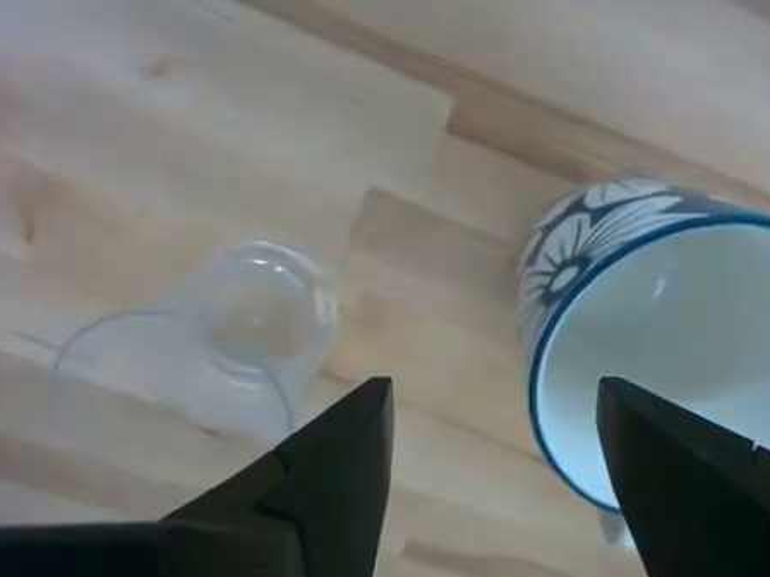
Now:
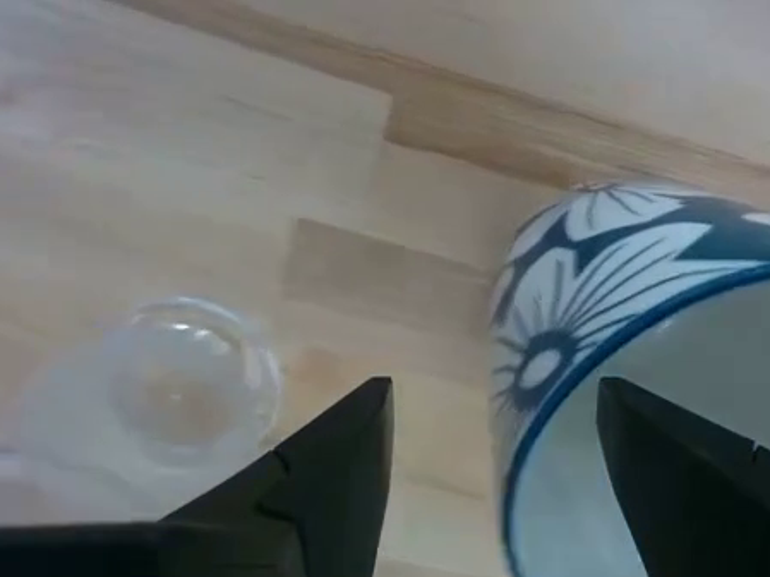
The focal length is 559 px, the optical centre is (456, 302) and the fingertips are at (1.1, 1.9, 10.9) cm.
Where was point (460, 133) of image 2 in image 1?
[505, 132]
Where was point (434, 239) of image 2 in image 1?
[475, 214]
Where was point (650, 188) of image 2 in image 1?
[648, 181]
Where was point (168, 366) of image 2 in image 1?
[250, 296]
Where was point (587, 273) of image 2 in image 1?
[599, 224]
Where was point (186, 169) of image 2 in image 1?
[288, 140]
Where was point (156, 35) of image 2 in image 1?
[281, 35]
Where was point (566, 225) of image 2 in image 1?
[584, 199]
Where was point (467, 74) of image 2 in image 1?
[515, 88]
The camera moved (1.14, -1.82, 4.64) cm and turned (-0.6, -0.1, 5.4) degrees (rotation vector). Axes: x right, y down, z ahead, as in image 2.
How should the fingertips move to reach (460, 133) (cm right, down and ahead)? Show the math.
Match in image 1: (505, 132)
Lens distortion: small
Without the rotation = (505, 132) rotated by (0.6, 0.1, -5.4) degrees = (490, 122)
Parallax in x = 490 - 460 = 30 px
Pixels from centre = 490 - 456 = 34 px
Depth = (focal length * move right - pixels from centre * move ahead) / parallax = (559 * 1.14 - 34 * 4.64) / 30 = (637.26 - 157.76) / 30 = 479.5 / 30 = 16.0 cm
Right of the camera = (x - centre x) * depth / focal length = (460 - 456) * 16.0 / 559 = 0.1 cm
Down from the camera = (y - centre y) * depth / focal length = (133 - 302) * 16.0 / 559 = -4.8 cm
Offset = (right, down, depth) - fingertips = (0.1, -4.8, 16.0) - (1.1, 1.9, 10.9) = (-1.0, -6.7, 5.1) cm
Between the fingers? no
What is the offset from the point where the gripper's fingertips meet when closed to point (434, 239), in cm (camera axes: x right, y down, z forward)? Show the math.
Match in image 1: (475, 214)
Lens distortion: small
Without the rotation = (475, 214) rotated by (0.6, 0.1, -5.4) degrees = (467, 207)
Parallax in x = 467 - 434 = 33 px
Pixels from centre = 467 - 456 = 11 px
Depth = (focal length * move right - pixels from centre * move ahead) / parallax = (559 * 1.14 - 11 * 4.64) / 33 = (637.26 - 51.04) / 33 = 586.22 / 33 = 17.8 cm
Right of the camera = (x - centre x) * depth / focal length = (434 - 456) * 17.8 / 559 = -0.7 cm
Down from the camera = (y - centre y) * depth / focal length = (239 - 302) * 17.8 / 559 = -2.0 cm
Offset = (right, down, depth) - fingertips = (-0.7, -2.0, 17.8) - (1.1, 1.9, 10.9) = (-1.8, -3.9, 6.9) cm
Between the fingers? no
